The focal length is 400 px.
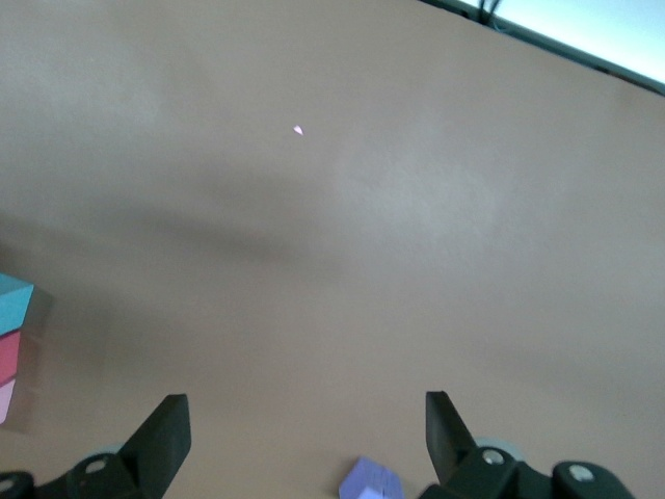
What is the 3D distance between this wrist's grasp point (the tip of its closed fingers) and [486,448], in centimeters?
7.5

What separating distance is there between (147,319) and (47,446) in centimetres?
23.2

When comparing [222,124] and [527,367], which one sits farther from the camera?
[527,367]

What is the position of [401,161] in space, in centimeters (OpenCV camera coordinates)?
(8.0, -10.8, 48.5)

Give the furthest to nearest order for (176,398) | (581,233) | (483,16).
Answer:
(581,233) > (483,16) > (176,398)

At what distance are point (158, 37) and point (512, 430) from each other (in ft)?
2.19

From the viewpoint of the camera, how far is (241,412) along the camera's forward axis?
1.753ft

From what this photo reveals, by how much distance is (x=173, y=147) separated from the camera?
479 mm

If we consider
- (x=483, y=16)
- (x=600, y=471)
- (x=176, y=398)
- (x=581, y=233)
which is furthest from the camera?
(x=581, y=233)

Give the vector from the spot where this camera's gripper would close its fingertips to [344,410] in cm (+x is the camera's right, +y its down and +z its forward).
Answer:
(2.3, 15.3, 37.2)

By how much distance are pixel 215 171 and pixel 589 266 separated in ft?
1.59

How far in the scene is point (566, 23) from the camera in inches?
17.99

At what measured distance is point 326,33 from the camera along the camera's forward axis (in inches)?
18.13

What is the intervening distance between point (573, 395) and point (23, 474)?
60.7 cm

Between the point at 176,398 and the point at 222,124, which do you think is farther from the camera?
the point at 222,124

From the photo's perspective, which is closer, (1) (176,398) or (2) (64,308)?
(1) (176,398)

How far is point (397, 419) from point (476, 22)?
0.51 metres

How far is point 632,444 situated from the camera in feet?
1.80

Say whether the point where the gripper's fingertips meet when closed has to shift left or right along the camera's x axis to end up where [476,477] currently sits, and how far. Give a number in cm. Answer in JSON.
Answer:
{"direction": "right", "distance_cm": 4.5}

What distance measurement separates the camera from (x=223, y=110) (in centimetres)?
47.3

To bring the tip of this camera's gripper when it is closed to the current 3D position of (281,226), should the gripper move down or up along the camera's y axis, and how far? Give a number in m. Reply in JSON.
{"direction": "up", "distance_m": 0.091}

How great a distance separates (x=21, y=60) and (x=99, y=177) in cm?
15.3

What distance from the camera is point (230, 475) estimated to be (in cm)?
54.9

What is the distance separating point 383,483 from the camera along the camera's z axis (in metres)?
0.52

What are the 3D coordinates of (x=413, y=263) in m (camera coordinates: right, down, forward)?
(0.098, 0.016, 0.506)

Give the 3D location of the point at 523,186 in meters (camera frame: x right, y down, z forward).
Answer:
(0.231, -0.079, 0.492)

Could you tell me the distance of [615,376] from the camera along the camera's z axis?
533 millimetres
